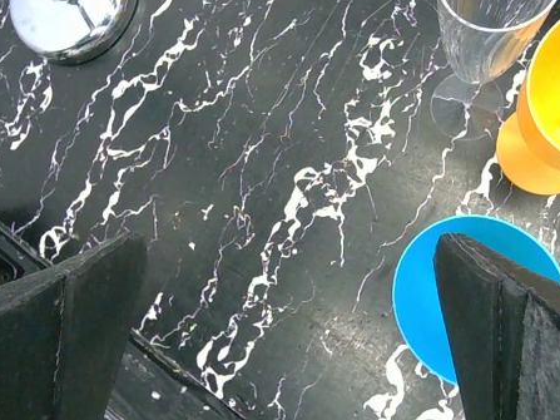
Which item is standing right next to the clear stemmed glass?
The orange-yellow goblet
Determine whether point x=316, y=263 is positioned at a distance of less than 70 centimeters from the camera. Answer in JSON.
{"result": true}
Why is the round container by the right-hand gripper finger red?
It isn't red; it's blue.
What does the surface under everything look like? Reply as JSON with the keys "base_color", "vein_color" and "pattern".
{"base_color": "black", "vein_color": "white", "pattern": "marbled"}
